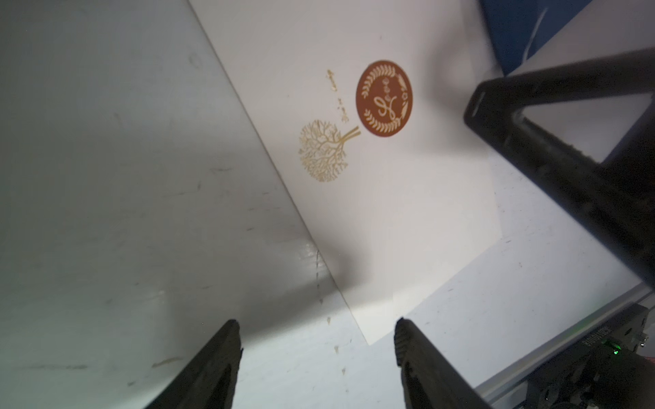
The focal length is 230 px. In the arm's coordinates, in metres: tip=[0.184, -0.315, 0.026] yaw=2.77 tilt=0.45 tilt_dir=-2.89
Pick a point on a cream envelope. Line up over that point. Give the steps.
Cream envelope: at (372, 198)
Where the gripper would land: (310, 304)
Gap right in the picture ≈ 0.032 m
Gap up in the picture ≈ 0.048 m
Picture right, in the arm's axes = (cos(yaw), sin(yaw)) = (cos(2.77), sin(2.77)) = (-0.932, 0.363)
Picture up, in the arm's axes = (-sin(yaw), cos(yaw)) = (-0.363, -0.932)
Move = gap right × picture right + gap up × picture up = 0.032 × (-0.932, 0.363) + 0.048 × (-0.363, -0.932) = (-0.047, -0.033) m
New position = tip + move = (0.184, -0.315) + (-0.047, -0.033) = (0.137, -0.348) m
Length of the move = √((-0.047)² + (-0.033)²) = 0.057 m
Lined up already (within 0.02 m)? 0.057 ≥ 0.02, so no
